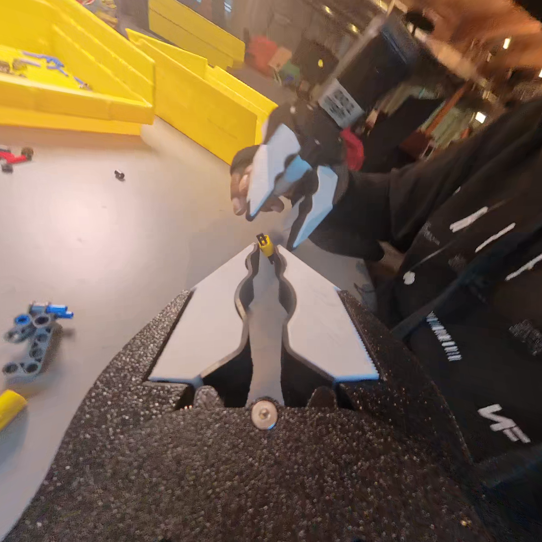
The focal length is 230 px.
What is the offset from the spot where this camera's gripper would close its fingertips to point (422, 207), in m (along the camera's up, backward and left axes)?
(0.085, -0.205, -0.239)

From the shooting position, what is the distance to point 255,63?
107.08 inches

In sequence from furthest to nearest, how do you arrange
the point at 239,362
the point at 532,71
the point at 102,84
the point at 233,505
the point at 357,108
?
the point at 532,71 → the point at 102,84 → the point at 357,108 → the point at 239,362 → the point at 233,505

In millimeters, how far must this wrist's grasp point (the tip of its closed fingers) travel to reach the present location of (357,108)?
171

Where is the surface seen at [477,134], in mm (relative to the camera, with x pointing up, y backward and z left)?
(186, -310, -282)

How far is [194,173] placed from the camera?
36.3cm

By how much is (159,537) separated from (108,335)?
15.5 centimetres

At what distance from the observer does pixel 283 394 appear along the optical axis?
7.09 inches

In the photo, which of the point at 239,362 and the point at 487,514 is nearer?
the point at 487,514

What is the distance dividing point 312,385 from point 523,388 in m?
0.188

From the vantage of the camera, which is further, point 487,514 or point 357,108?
point 357,108

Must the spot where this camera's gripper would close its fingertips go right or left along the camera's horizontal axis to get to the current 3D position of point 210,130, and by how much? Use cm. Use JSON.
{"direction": "left", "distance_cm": 11.1}

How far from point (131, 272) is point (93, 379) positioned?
0.090 meters

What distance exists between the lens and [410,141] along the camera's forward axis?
3236mm

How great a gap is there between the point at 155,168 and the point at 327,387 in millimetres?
365

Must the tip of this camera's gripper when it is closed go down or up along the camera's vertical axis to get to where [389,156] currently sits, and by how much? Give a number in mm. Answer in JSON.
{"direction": "up", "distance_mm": 1569}

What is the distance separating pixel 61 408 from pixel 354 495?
15.9cm

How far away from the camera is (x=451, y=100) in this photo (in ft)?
15.306

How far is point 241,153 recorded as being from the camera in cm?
21.9

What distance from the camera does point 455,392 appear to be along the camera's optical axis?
185 millimetres

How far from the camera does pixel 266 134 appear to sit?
18.1 cm

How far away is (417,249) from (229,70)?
2.990 ft

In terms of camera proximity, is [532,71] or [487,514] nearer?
[487,514]

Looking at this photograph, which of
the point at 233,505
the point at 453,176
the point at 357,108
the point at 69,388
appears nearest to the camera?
the point at 233,505

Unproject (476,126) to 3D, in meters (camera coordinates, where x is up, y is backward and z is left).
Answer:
(2.959, -4.660, -4.208)

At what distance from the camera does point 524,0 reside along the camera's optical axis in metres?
2.650

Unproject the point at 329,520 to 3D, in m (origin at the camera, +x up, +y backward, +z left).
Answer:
(-0.042, -0.038, -0.010)
